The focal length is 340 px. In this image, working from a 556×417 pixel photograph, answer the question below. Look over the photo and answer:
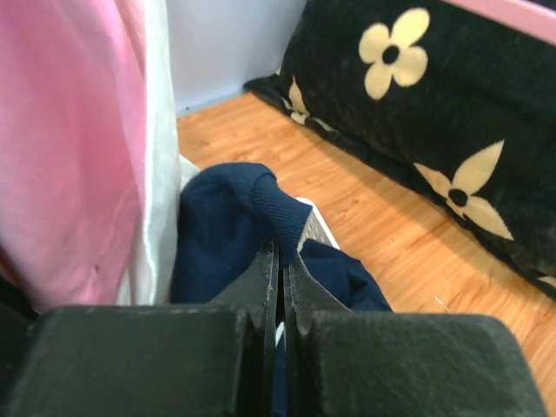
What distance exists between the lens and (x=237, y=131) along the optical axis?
2.066 ft

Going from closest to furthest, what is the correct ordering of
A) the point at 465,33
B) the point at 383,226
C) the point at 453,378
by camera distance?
the point at 453,378
the point at 465,33
the point at 383,226

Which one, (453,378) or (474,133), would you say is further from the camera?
(474,133)

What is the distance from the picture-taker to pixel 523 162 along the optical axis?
0.387 m

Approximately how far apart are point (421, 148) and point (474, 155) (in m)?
0.072

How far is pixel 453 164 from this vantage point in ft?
1.473

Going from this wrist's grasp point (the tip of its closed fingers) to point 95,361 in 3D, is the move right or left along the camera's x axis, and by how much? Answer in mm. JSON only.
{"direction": "left", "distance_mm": 16}

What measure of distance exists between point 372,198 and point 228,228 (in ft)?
1.491

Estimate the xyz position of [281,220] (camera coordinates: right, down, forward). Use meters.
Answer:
(0.000, 0.003, 0.113)

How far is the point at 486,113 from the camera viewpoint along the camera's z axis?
1.297ft

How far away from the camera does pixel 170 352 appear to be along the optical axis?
0.103ft

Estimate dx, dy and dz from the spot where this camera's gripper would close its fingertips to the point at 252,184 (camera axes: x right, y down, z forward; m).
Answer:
(-0.010, -0.028, -0.027)

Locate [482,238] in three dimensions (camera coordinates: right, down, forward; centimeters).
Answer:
(30.0, 4.0, 50.6)

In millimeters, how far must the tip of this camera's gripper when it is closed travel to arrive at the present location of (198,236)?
37

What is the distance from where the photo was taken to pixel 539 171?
38.1cm

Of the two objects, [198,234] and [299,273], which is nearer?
[299,273]

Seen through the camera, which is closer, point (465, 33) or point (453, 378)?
point (453, 378)

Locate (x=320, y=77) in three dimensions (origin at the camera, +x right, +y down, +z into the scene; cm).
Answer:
(6.0, -21.8, 55.2)

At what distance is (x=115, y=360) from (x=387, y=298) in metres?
0.463

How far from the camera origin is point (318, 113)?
2.010ft

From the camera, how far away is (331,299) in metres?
0.088

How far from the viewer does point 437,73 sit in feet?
1.380

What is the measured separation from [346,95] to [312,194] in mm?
163

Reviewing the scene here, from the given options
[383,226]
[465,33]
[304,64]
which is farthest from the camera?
[304,64]

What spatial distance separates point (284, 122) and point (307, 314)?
0.614 meters

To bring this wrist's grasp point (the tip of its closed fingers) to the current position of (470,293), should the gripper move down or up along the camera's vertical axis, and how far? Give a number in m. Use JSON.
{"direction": "down", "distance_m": 0.096}

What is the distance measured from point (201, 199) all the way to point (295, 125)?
1.766 ft
